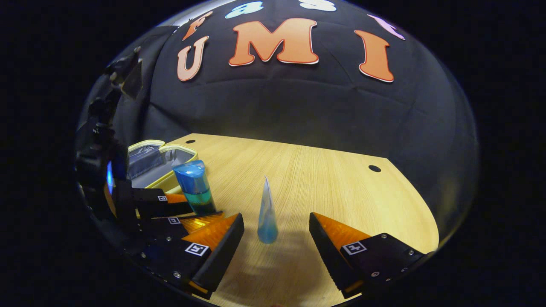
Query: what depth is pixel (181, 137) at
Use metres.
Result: Somewhere near 0.771 metres.
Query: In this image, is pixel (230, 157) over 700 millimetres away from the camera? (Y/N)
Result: N.
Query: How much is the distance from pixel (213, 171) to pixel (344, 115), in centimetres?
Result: roughly 53.0 centimetres
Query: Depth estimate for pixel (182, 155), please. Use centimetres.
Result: I'd estimate 39.2 centimetres.
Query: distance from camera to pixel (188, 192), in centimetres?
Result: I'd estimate 15.6 centimetres.
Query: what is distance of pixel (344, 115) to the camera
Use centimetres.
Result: The camera is 47.1 centimetres from pixel (344, 115).
